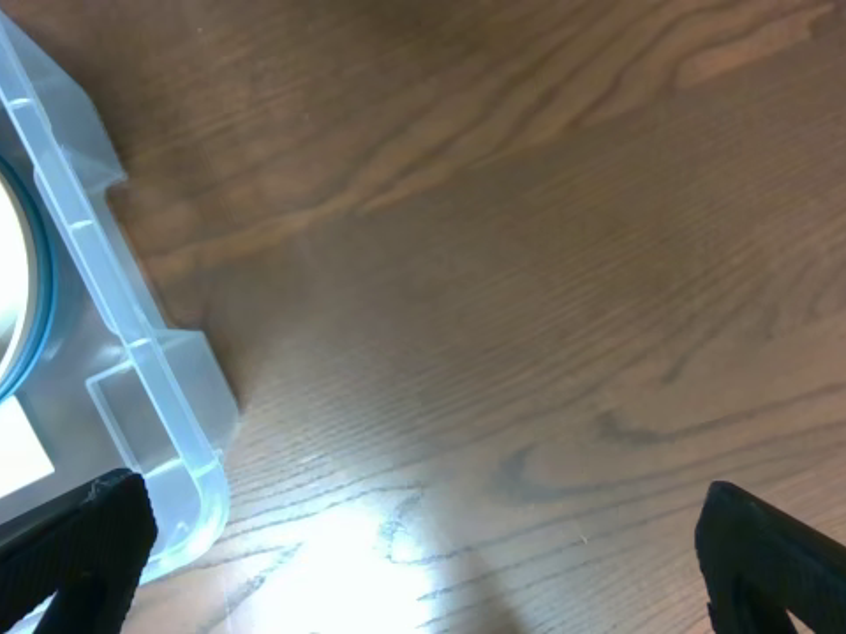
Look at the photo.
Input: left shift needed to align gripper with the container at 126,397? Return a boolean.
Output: True
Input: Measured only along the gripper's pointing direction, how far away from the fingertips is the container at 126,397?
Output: It's 21.9cm.
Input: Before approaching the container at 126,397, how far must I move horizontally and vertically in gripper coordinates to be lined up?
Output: Move 17.7cm to the left and 11.7cm down.
